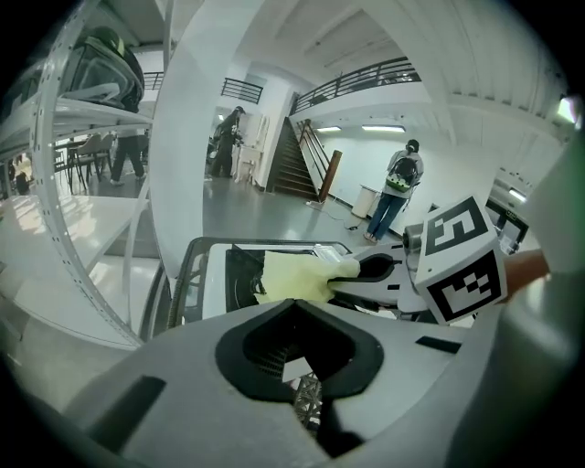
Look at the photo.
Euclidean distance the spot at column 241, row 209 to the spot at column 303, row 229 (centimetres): 93
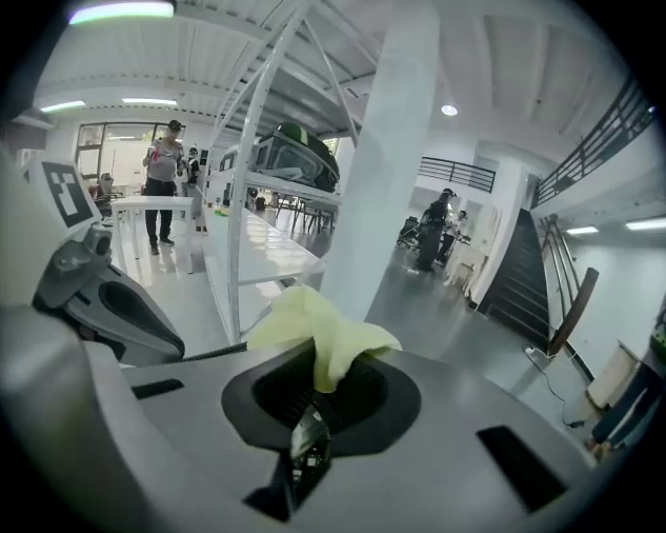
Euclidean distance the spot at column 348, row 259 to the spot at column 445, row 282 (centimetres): 256
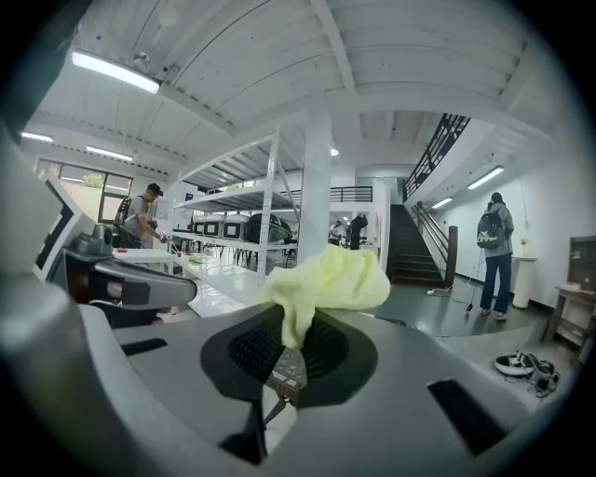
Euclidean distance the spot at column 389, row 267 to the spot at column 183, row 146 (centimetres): 511
